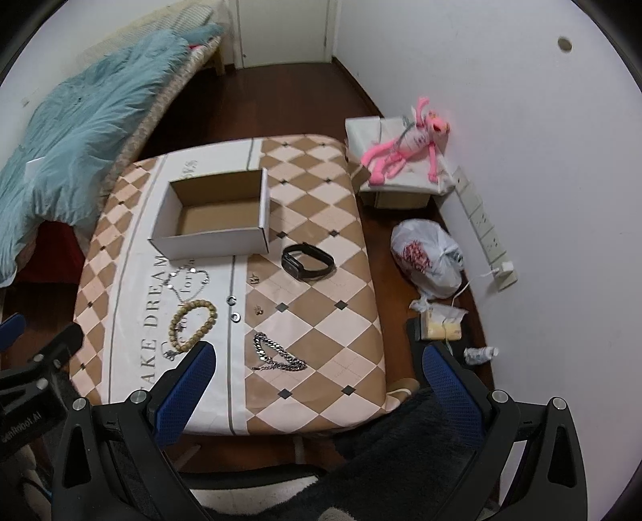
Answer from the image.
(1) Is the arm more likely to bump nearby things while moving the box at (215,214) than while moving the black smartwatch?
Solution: yes
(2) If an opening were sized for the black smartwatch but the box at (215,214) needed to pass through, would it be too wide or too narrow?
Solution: too narrow
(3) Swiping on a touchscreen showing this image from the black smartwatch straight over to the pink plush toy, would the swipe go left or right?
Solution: right
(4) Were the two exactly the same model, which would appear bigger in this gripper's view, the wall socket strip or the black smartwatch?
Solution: the black smartwatch
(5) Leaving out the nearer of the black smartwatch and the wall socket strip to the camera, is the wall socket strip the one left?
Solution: yes
